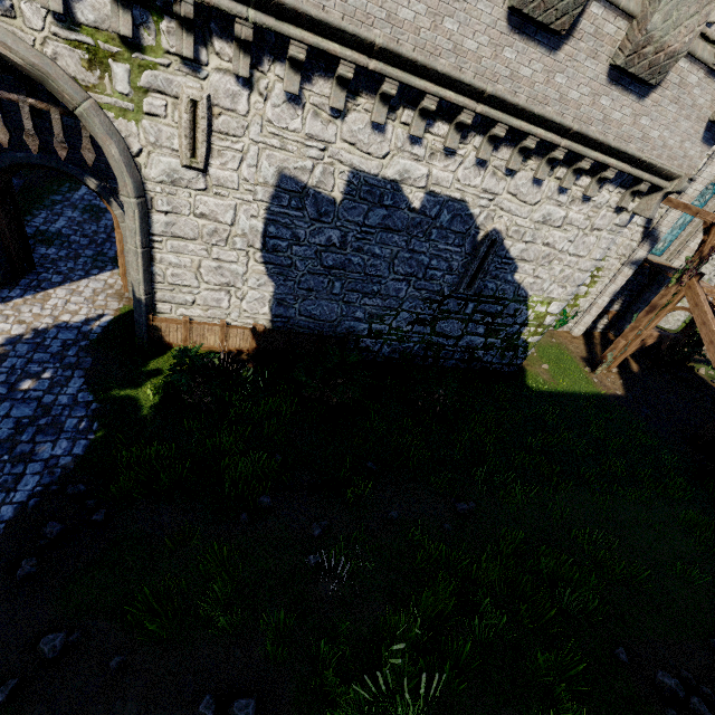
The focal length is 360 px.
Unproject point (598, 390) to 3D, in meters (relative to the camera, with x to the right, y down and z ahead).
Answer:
(11.41, 1.56, 16.94)

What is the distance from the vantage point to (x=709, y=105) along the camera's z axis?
9.41 metres

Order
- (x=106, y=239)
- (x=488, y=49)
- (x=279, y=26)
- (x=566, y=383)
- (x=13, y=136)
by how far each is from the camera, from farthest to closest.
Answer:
(x=566, y=383) > (x=106, y=239) > (x=13, y=136) > (x=488, y=49) > (x=279, y=26)

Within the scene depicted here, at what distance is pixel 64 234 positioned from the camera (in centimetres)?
1350

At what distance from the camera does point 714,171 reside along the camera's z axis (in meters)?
15.5

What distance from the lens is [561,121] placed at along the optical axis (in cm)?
871

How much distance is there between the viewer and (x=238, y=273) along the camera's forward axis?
9.94m

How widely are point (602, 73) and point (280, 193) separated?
8.00m

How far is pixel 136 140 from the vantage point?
296 inches

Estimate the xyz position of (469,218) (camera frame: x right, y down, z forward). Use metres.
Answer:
(3.30, -4.08, 10.49)

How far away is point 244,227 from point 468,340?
9.05 metres

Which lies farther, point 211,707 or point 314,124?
point 314,124

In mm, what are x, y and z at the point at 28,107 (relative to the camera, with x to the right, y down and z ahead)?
(-6672, -5064, 7250)

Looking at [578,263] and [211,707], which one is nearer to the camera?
[211,707]

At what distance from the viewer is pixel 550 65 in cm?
793

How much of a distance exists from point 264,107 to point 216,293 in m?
4.78

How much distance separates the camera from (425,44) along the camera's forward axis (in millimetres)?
7180

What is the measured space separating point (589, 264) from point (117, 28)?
14257 millimetres

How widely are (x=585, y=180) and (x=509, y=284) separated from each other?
142 inches

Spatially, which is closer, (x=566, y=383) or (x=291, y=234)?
(x=291, y=234)

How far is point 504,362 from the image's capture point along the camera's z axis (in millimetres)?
15336

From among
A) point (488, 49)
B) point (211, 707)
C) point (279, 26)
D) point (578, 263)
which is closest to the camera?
point (211, 707)

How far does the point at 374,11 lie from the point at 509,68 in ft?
10.5
